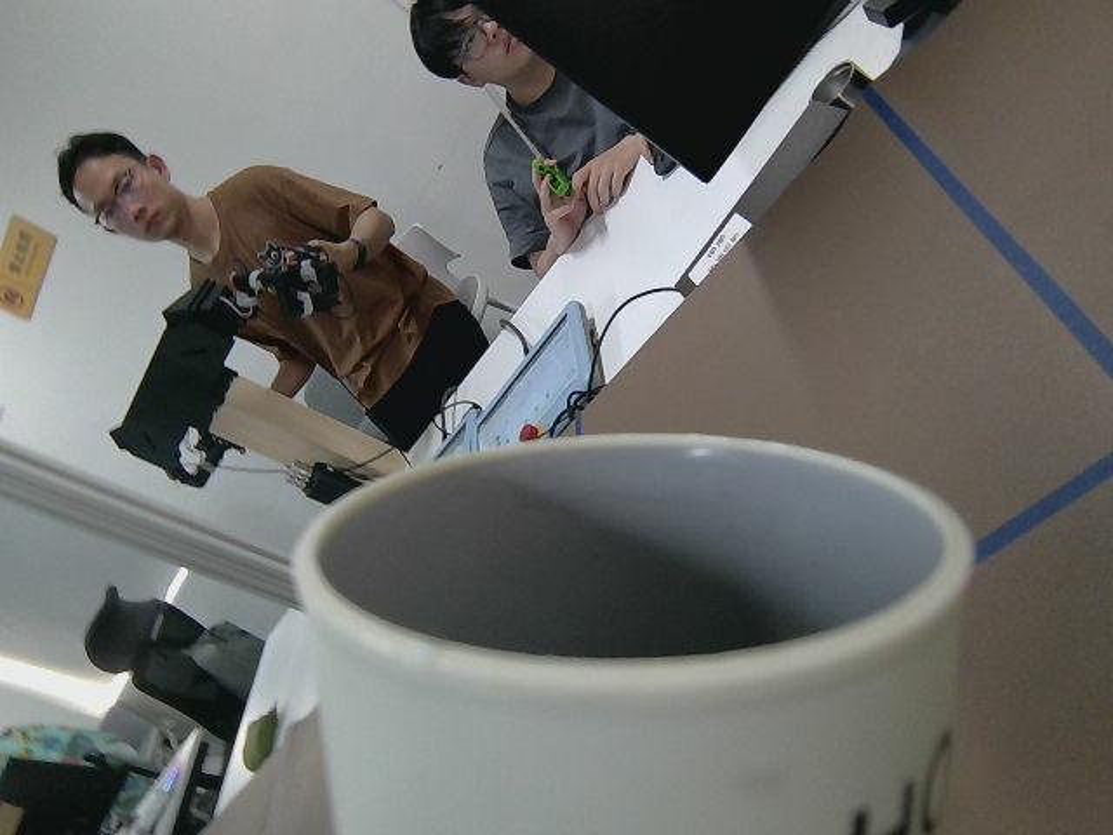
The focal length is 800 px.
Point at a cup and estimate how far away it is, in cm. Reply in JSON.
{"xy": [600, 634], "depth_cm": 14.8}
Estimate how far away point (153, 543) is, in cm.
92.1
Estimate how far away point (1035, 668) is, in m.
0.334
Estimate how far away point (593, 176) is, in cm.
136.5
